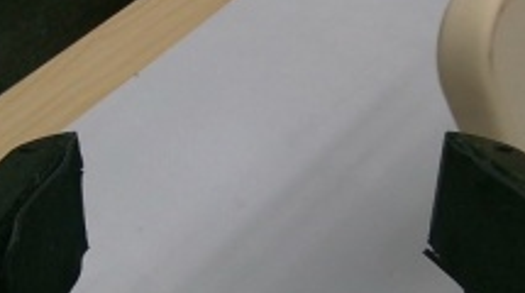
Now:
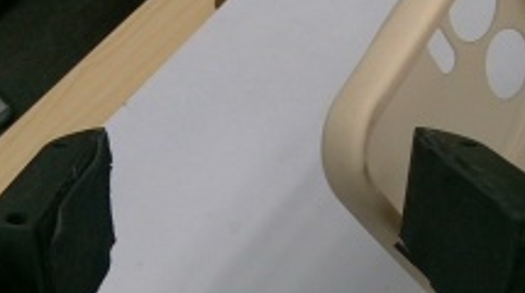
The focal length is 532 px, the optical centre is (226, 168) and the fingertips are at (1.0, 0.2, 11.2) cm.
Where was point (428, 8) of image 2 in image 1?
out of view
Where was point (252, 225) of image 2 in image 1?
[258, 202]
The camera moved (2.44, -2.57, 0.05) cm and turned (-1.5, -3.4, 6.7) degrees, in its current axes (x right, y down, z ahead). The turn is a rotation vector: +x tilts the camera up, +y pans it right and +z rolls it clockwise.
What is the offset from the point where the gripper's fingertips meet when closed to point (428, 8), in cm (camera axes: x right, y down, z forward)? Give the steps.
Same point in image 1: out of view, so can't triangulate
Depth by eye ≈ 10.0 cm
Right of the camera = (x - centre x) × depth / focal length = (428 - 226) × 10.0 / 532 = 3.8 cm
Down from the camera = (y - centre y) × depth / focal length = (8 - 168) × 10.0 / 532 = -3.0 cm
Offset = (right, down, depth) - fingertips = (3.8, -3.0, 10.0) - (1.0, 0.2, 11.2) = (2.8, -3.2, -1.2) cm
Between the fingers? no
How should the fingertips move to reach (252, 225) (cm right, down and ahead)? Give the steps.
Same point in image 1: (258, 202)
Lens distortion: small
Without the rotation = (258, 202) rotated by (1.5, 3.4, -6.7) degrees = (293, 182)
Parallax in y = 182 - 225 = -43 px
Pixels from centre = 182 - 168 = 14 px
Depth = (focal length × move down - pixels from centre × move ahead) / parallax = (532 × (-2.57) - 14 × 0.05) / (-43) = (-1367.24 - 0.7) / (-43) = -1367.94 / (-43) = 31.8 cm
Right of the camera = (x - centre x) × depth / focal length = (252 - 226) × 31.8 / 532 = 1.6 cm
Down from the camera = (y - centre y) × depth / focal length = (225 - 168) × 31.8 / 532 = 3.4 cm
Offset = (right, down, depth) - fingertips = (1.6, 3.4, 31.8) - (1.0, 0.2, 11.2) = (0.6, 3.2, 20.6) cm
Between the fingers? no
